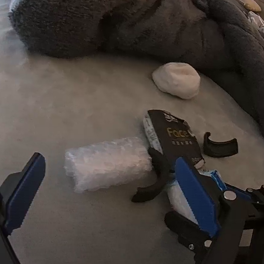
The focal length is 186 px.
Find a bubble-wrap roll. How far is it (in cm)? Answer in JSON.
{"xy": [107, 166], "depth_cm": 12.1}
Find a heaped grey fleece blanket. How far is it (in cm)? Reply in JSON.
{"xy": [111, 8], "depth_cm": 19.7}
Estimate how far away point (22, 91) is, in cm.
18.0
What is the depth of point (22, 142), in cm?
14.4
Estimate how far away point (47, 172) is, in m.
0.134
